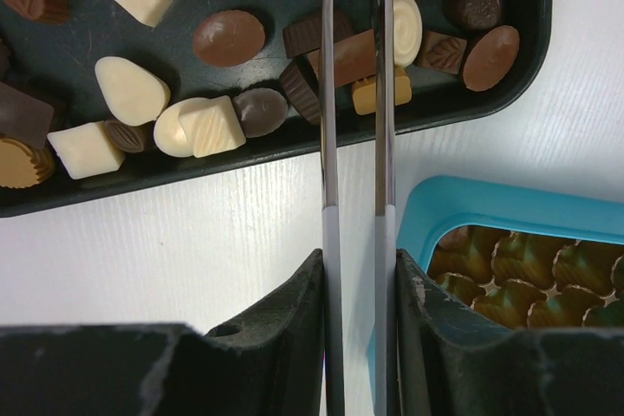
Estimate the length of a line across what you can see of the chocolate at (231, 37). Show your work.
True size ≈ 3.6 cm
Opposite edges: (192, 45), (263, 31)
Apparent size = √((263 - 192)² + (45 - 31)²) = 72 px
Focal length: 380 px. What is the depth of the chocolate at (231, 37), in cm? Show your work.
Depth = focal length × true size / apparent size = 380 × 3.6 / 72 = 19.0 cm
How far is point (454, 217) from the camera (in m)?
0.197
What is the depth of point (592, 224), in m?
0.219
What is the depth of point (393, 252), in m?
0.121
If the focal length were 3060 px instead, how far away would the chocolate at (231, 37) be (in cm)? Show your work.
Depth = focal length × true size / apparent size = 3060 × 3.6 / 72 = 153.0 cm
